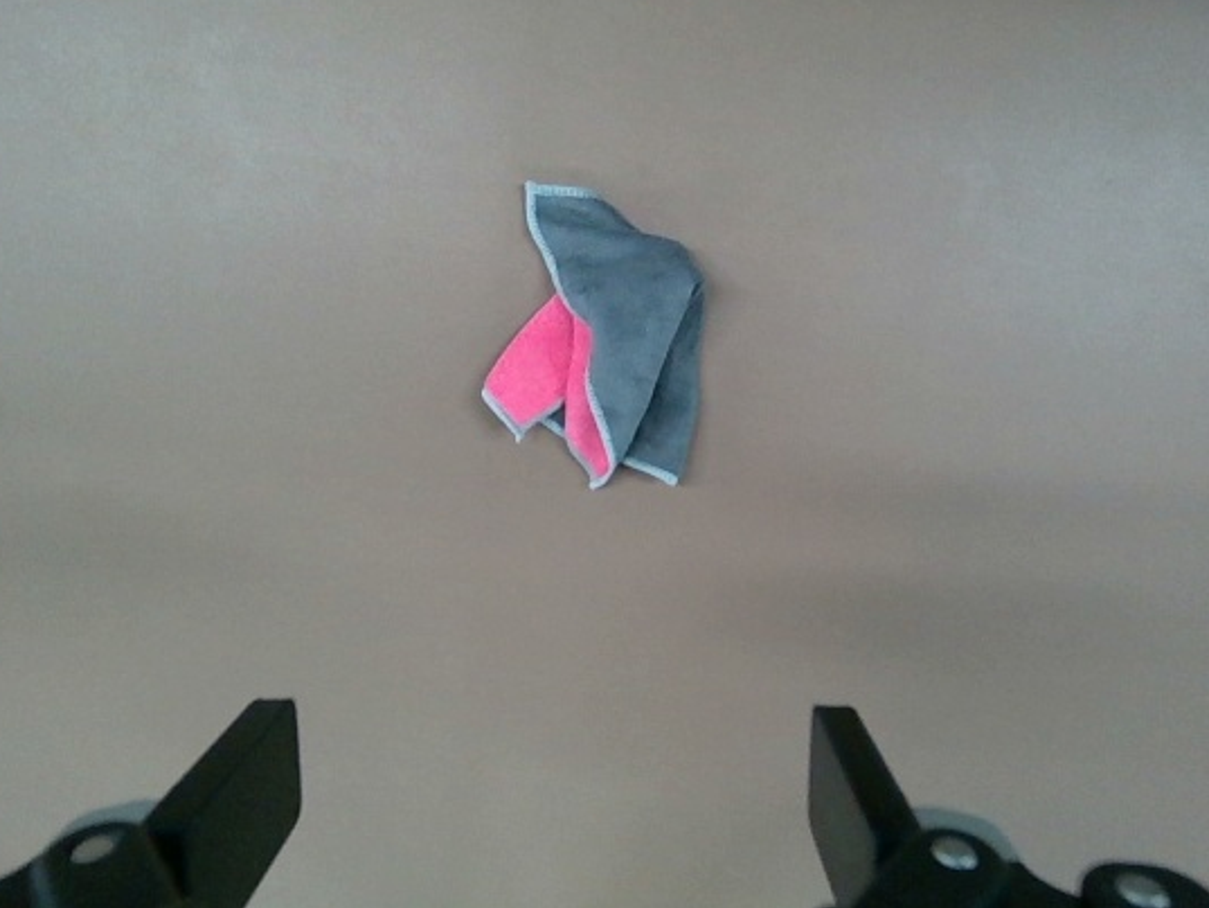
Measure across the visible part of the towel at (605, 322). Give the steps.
Physical size ~ 15.8 cm
Edges: (578, 459), (627, 219)
Size in pixels = sqrt((627 - 578)**2 + (459 - 219)**2) = 245 px
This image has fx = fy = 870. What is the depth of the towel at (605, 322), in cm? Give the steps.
Distance = focal length * physical size / size in pixels = 870 * 15.8 / 245 = 56.1 cm
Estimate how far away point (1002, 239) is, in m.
0.562
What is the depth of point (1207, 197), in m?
0.559
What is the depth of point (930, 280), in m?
0.566
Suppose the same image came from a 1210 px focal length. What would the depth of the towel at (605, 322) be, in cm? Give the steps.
Distance = focal length * physical size / size in pixels = 1210 * 15.8 / 245 = 78.0 cm
